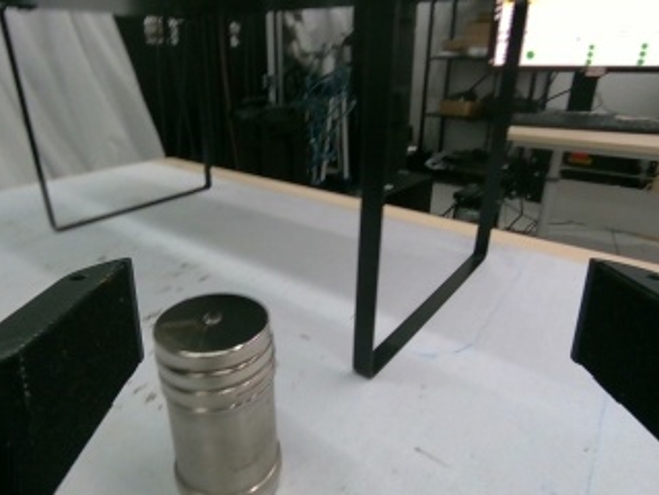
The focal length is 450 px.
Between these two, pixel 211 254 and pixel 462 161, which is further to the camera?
pixel 462 161

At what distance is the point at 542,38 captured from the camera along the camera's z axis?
147.0cm

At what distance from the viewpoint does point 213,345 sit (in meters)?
0.139

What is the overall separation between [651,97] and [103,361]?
2976mm

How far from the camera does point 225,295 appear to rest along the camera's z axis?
16.9cm

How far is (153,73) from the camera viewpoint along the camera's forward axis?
2015 mm

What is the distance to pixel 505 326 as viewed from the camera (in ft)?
0.968

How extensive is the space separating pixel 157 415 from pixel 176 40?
2172 mm

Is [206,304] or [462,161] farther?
[462,161]

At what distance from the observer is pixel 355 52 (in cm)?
244.8

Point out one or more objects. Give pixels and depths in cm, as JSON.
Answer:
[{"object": "cylinder", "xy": [215, 397], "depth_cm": 14.0}]

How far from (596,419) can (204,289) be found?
0.839 ft

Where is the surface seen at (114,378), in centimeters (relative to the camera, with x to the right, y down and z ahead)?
(-3.9, 2.4, 7.9)

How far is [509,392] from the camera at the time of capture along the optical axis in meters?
0.238

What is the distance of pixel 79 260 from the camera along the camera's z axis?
1.228ft

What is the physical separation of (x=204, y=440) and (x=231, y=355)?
3.5cm

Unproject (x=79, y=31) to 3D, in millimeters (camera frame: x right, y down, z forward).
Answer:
(-995, -855, 1726)

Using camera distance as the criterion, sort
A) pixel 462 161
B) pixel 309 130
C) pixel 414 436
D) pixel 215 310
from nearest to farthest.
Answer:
pixel 215 310
pixel 414 436
pixel 309 130
pixel 462 161
